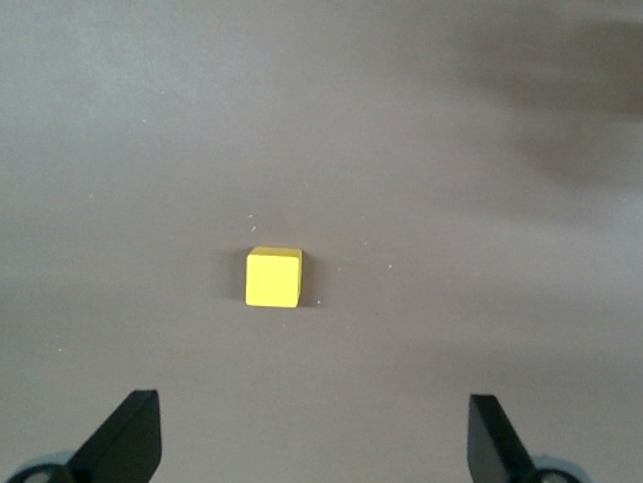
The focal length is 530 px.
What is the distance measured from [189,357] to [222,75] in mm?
295

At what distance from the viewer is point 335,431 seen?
1.892 feet

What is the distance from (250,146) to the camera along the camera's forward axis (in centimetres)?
53.4

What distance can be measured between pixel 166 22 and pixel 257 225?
0.221 meters

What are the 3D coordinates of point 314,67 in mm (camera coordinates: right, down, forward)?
(-7, -174, 519)

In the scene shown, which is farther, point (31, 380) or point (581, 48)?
point (31, 380)

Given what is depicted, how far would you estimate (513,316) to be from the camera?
1.792ft

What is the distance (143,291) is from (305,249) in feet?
0.576

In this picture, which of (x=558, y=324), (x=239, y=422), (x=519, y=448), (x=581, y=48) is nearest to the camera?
(x=519, y=448)

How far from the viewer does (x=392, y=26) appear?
0.508m

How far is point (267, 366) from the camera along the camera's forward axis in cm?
56.9

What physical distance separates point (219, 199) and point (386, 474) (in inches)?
13.65

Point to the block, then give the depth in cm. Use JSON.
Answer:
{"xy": [273, 279], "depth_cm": 49.5}

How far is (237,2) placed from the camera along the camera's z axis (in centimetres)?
51.3

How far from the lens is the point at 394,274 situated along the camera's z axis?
547mm

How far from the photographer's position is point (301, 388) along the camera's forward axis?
57.1 centimetres

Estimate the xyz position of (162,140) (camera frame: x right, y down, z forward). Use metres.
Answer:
(-0.161, -0.102, 0.538)

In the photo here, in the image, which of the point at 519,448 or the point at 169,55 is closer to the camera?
the point at 519,448
